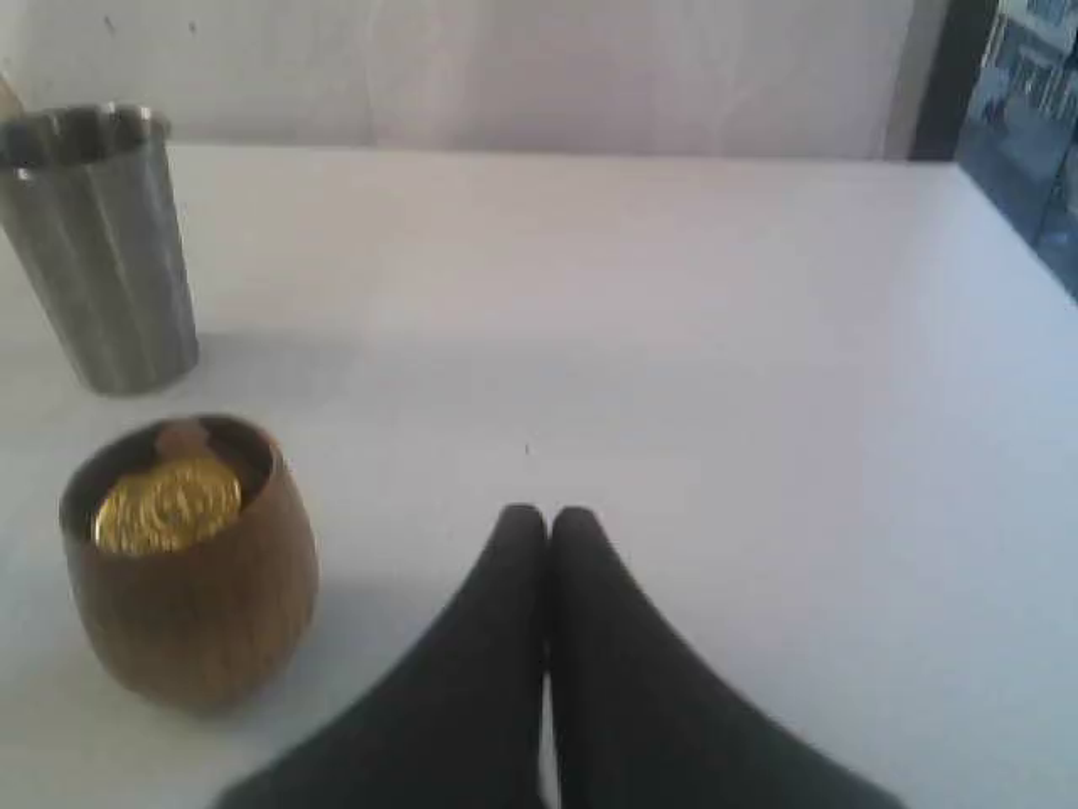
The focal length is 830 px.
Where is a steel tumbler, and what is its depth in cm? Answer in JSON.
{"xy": [98, 246], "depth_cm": 39.0}
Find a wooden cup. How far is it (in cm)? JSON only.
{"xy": [189, 560], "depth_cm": 24.1}
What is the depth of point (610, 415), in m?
0.39
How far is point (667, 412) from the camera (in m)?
0.39
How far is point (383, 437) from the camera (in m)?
0.39
